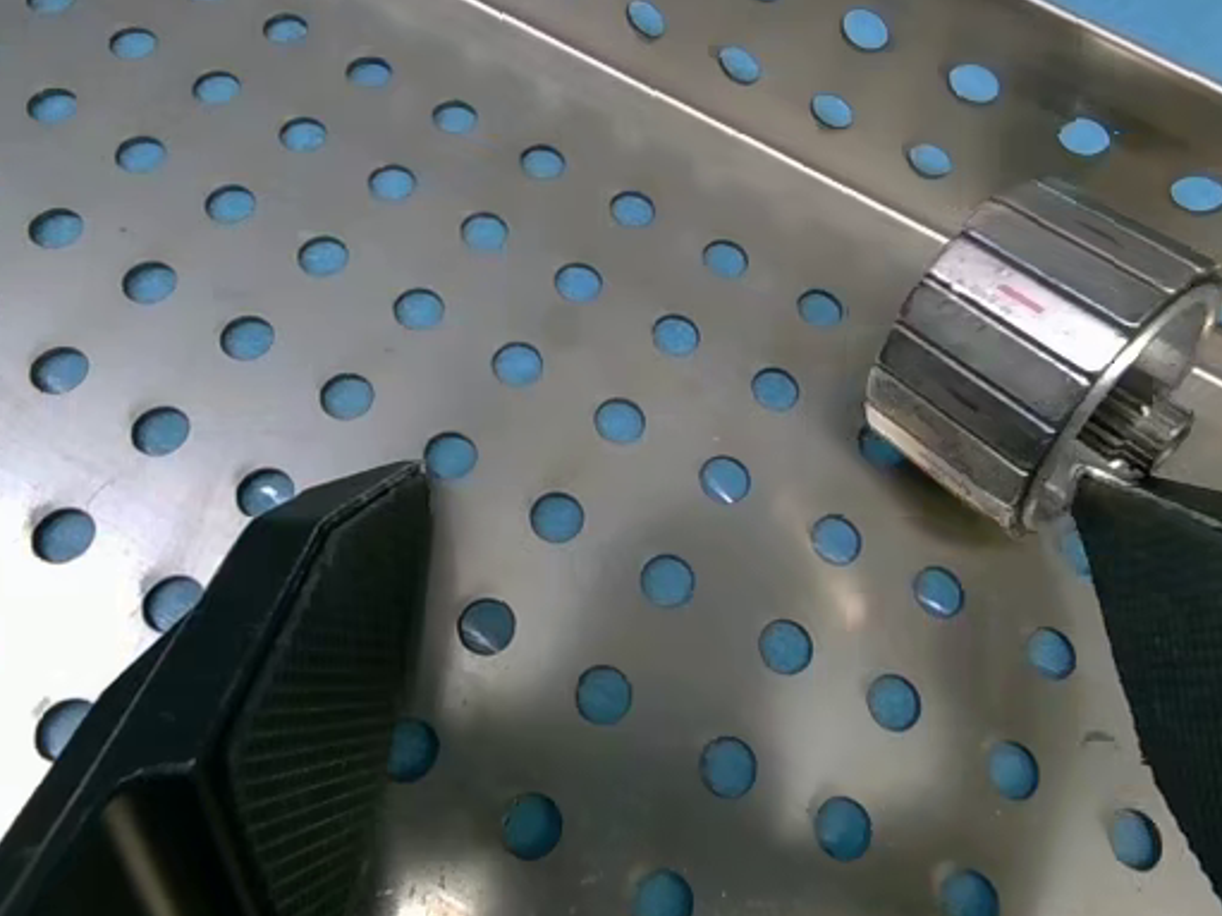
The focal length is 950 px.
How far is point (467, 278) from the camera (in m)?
0.114
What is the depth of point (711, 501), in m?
0.106
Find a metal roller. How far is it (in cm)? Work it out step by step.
Pixel: (1043, 357)
Edges: (974, 507), (1122, 215)
Size in pixels = √((1122 − 974)² + (507 − 215)²) = 327 px
Actual size ≈ 3.4 cm
Distance = focal length × actual size / size in pixels = 950 × 3.4 / 327 = 9.9 cm
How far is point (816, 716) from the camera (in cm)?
9.7
